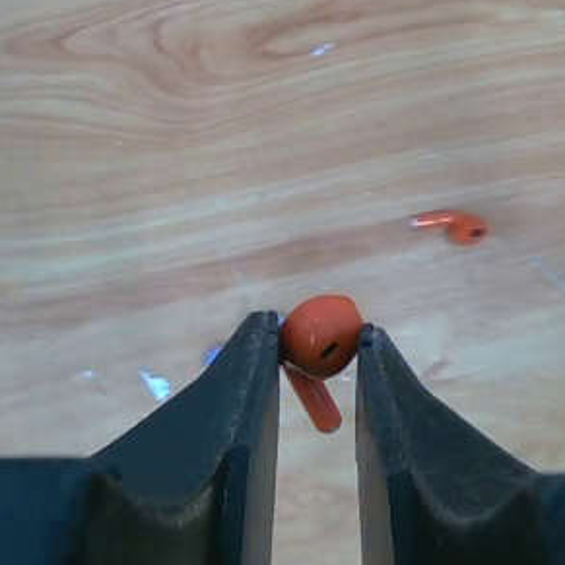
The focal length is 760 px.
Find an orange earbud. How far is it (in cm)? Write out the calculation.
Position in the image: (466, 230)
Opposite edges: (420, 214), (487, 236)
Apparent span = √((487 − 420)² + (236 − 214)²) = 71 px
Actual span ≈ 3.0 cm
Distance = focal length × actual span / apparent span = 760 × 3.0 / 71 = 32.1 cm
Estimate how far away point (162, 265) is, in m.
0.317
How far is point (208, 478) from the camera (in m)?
0.072
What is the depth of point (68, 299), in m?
0.312
